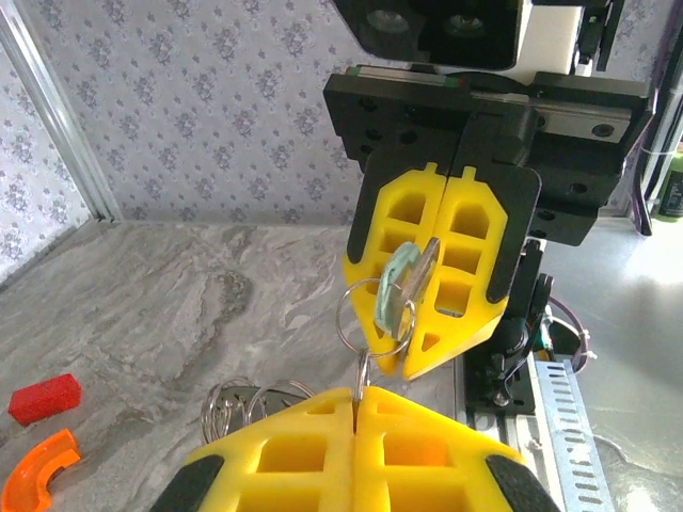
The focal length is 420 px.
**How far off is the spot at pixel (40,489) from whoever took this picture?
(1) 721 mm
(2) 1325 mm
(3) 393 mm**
(3) 393 mm

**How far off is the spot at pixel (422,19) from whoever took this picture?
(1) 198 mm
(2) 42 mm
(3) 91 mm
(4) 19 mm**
(3) 91 mm

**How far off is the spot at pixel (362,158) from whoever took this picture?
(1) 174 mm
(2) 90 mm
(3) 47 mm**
(1) 174 mm

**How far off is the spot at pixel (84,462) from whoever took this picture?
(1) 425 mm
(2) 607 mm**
(1) 425 mm

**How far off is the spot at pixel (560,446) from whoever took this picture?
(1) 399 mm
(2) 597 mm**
(1) 399 mm

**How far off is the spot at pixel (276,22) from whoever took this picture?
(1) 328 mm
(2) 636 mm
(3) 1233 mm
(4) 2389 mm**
(2) 636 mm

